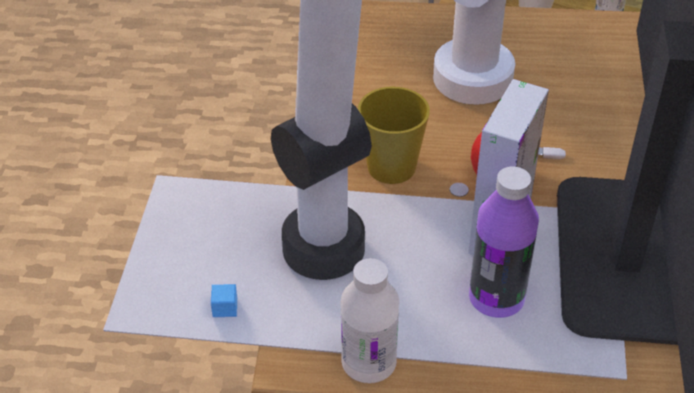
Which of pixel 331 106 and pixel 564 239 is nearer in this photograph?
pixel 331 106

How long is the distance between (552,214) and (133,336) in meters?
0.910

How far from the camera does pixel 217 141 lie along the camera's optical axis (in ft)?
7.204

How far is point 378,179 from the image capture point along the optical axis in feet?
4.004

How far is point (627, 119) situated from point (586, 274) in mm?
269

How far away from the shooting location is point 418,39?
1.407m

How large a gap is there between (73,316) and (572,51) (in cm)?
98.2

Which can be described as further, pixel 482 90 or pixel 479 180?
pixel 482 90

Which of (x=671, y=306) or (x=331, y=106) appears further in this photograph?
(x=671, y=306)

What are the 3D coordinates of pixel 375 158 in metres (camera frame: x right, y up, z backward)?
(0.031, 0.041, -1.194)

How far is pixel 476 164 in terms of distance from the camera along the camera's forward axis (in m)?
1.187

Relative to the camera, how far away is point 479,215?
1.019 metres

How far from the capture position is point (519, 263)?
1.028 meters

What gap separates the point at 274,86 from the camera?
91.24 inches

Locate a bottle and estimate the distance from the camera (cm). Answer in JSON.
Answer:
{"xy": [369, 323], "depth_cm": 96.5}

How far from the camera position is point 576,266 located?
1.116 m

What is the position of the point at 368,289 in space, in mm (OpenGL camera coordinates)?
(19, -81, -949)

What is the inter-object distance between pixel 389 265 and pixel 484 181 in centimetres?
14.3
